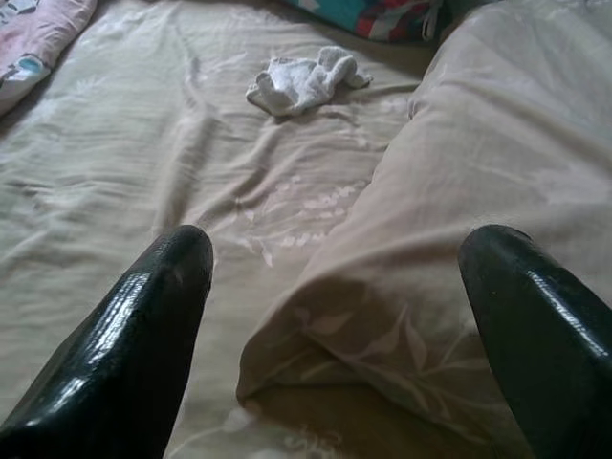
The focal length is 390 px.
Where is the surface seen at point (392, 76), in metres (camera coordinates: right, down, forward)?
(0.133, -0.247, 0.621)

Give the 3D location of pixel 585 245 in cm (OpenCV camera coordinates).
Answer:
(17.5, 1.0, 24.5)

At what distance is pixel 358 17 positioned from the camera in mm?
648

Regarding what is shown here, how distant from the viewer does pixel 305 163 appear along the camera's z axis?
1.607 ft

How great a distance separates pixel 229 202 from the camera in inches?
17.27

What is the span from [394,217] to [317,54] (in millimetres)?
499

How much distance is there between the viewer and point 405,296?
22.8 centimetres

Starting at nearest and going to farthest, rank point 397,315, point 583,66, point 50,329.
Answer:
point 397,315, point 50,329, point 583,66

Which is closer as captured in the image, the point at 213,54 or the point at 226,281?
the point at 226,281

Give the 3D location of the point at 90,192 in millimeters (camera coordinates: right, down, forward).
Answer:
(-255, -43, 447)

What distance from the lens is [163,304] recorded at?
0.069m

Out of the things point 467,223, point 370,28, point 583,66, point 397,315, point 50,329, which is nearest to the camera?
point 397,315

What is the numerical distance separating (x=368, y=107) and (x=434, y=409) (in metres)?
0.447

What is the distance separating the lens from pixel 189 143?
49.7 cm

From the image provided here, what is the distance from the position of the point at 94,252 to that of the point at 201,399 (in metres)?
0.200

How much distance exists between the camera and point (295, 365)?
28.4 cm

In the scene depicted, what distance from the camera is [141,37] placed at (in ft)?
2.386

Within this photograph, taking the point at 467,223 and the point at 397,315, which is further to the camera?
the point at 467,223

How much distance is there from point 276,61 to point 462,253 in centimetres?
62.9

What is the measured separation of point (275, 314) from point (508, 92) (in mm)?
321

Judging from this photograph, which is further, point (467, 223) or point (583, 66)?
point (583, 66)

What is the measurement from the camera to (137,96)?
1.961ft

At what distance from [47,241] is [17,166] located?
6.06 inches
